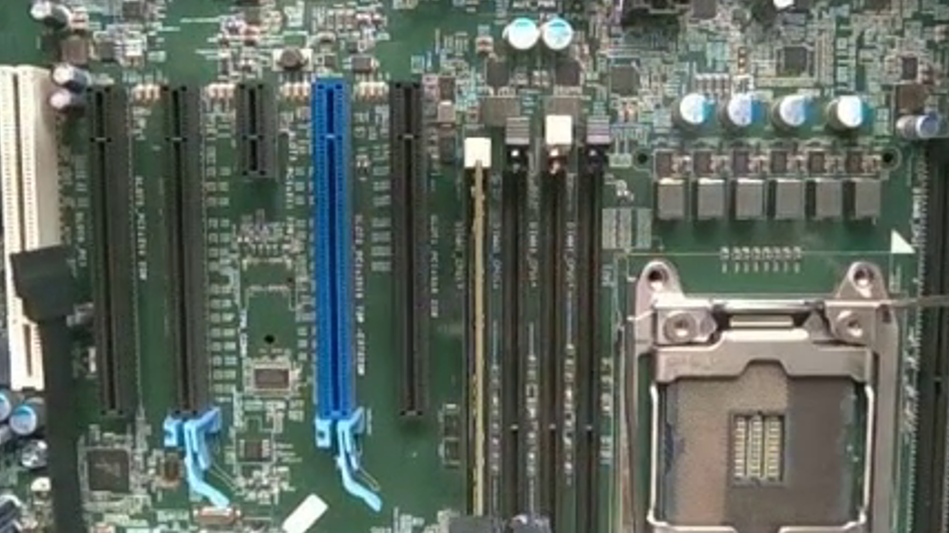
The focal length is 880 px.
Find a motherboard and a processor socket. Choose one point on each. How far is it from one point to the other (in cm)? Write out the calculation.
Motherboard: at (525, 283), depth: about 23.9 cm
Processor socket: at (767, 456), depth: about 24.2 cm
Gap in the image plane: about 8.3 cm
Depth gap = 24.2 - 23.9 = 0.3 cm
Distance = sqrt(gap in the image plane^2 + depth gap^2) = sqrt(8.3^2 + 0.3^2) = 8.3 cm
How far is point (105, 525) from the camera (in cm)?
24.9
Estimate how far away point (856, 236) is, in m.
0.238
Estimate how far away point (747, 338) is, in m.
0.235
